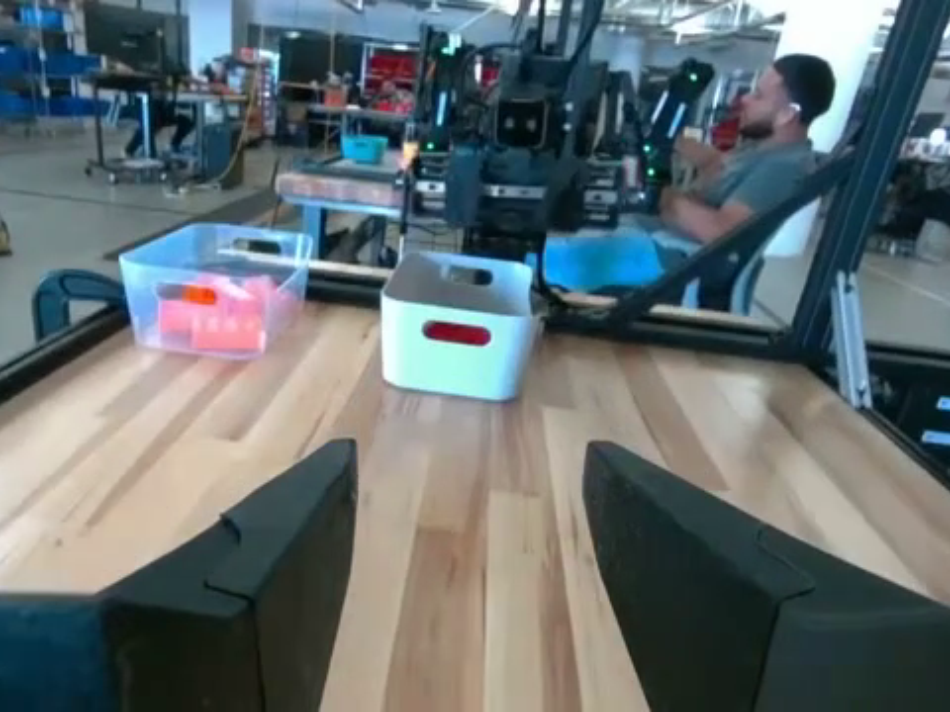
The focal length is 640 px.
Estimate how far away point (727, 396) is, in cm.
62.1
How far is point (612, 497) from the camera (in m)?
0.10
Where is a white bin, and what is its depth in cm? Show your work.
Location: (462, 323)
Edges: (383, 315), (534, 335)
Apparent size = √((534 - 383)² + (335 - 315)²) = 152 px
Actual size ≈ 12.7 cm
Distance from the camera = focal length × actual size / apparent size = 640 × 12.7 / 152 = 53.5 cm
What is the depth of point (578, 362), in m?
0.67
